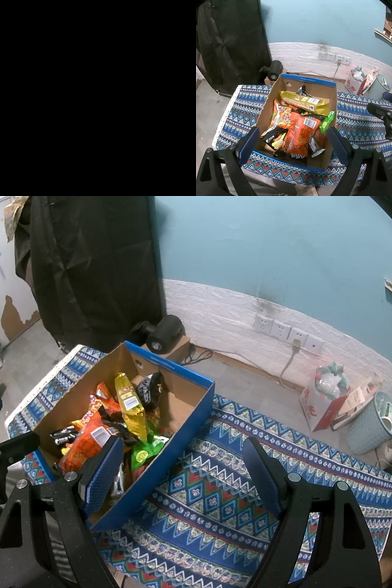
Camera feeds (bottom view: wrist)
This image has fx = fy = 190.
The z-distance from the camera to the surface at (287,522) is 0.05 m.
The surface at (150,348) and the surface at (287,522) are 0.94 m apart.
The surface at (191,386) is at a depth of 0.35 m.
Given the surface at (150,348) and the surface at (214,486), the farther one from the lens is the surface at (150,348).
The estimated depth of the surface at (125,472) from the camera is 0.28 m.
